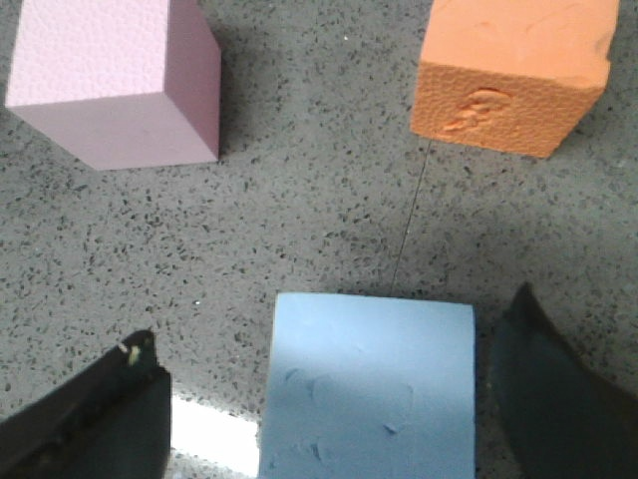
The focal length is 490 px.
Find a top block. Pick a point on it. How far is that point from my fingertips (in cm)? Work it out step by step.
Where the fingertips would meet: at (328, 362), depth: about 11.7 cm
Top block: at (512, 72), depth: about 16.3 cm
Ahead = object depth - fingertip depth = 16.3 - 11.7 = 4.6 cm
Right of the fingertips: about 6.2 cm
Down from the fingertips: about -8.3 cm
Distance = sqrt(ahead^2 + right^2 + down^2) = sqrt(4.6^2 + 6.2^2 + (-8.3)^2) = 11.3 cm
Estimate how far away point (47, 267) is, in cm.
22.8
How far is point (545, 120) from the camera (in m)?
0.18
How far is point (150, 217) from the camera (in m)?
0.23
